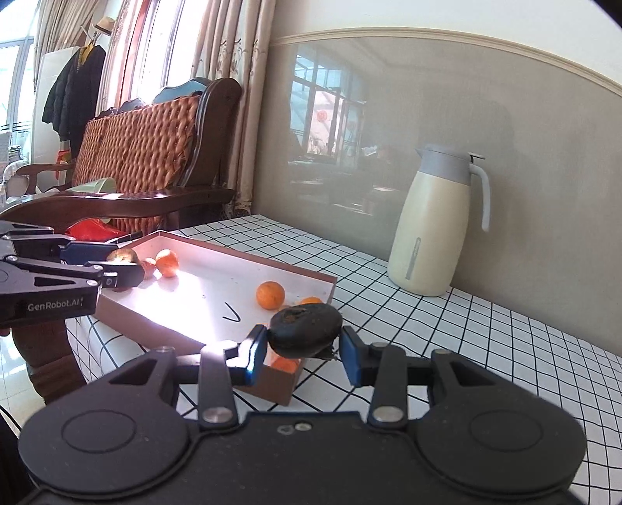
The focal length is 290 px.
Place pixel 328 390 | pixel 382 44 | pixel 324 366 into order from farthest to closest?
pixel 382 44 → pixel 324 366 → pixel 328 390

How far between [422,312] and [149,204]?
2.011 feet

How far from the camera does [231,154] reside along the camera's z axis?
2.625 ft

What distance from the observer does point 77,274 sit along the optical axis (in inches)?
5.35

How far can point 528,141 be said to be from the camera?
409 millimetres

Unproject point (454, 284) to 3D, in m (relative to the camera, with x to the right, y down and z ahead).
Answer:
(0.329, 0.045, 0.575)

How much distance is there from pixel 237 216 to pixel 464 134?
0.663 meters

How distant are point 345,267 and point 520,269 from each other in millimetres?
377

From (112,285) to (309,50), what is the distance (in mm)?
773

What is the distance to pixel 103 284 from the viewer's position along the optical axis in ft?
0.529

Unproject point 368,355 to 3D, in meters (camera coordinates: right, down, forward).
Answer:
(0.024, 0.033, 0.101)

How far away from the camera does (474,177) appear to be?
0.478 metres

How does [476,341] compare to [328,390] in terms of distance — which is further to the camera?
[476,341]

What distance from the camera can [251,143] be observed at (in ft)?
2.580

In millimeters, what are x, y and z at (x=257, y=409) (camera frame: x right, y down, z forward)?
(-43, 133, 241)

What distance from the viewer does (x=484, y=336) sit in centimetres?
39.3

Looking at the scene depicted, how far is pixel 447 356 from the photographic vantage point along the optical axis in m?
0.083

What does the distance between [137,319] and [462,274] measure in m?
0.596

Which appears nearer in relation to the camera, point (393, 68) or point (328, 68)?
point (393, 68)

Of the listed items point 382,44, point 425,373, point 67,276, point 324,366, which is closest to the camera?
point 425,373

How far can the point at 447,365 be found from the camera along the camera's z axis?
7.7 cm

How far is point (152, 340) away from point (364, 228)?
53.8 centimetres

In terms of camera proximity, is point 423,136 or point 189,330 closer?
point 189,330
